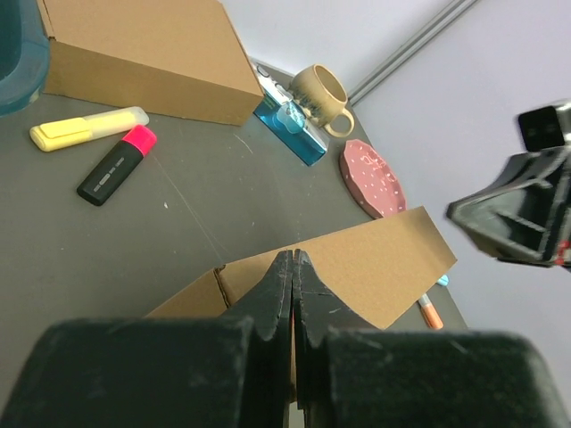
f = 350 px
Q1. How long would the yellow highlighter be if I held it up to a ruler? A rough figure will do.
A1. around 11 cm

Q2. how wide would u say the yellow highlighter is
A rough figure will do.
A2. around 2 cm

Q3. Tell me which of the mug and the yellow highlighter is more distant from the lens.
A3. the mug

